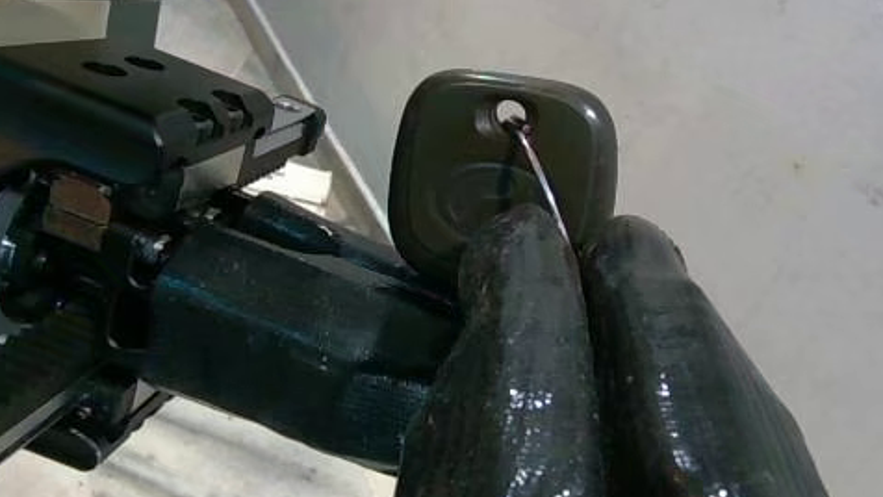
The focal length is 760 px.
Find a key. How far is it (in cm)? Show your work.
Position in the image: (492, 143)
Edge pixels: (391, 172), (615, 191)
Size in pixels = sqrt((615 - 391)^2 + (191 - 172)^2) = 225 px
Real size ≈ 3.5 cm
Depth = focal length * real size / size in pixels = 760 * 3.5 / 225 = 11.8 cm
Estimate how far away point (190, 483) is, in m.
0.971
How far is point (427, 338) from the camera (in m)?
0.117
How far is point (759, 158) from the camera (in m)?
0.748
